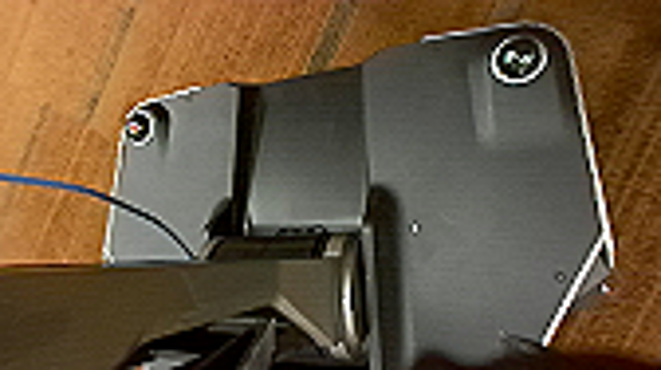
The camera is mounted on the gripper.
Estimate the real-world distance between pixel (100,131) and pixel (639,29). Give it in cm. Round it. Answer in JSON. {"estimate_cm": 123}
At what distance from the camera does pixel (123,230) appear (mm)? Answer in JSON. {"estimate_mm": 547}
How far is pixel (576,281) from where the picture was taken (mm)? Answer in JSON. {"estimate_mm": 338}
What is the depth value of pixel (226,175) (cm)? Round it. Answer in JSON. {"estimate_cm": 50}
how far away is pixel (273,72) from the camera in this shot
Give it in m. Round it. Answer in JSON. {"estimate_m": 0.82}
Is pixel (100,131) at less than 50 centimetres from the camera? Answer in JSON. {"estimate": false}
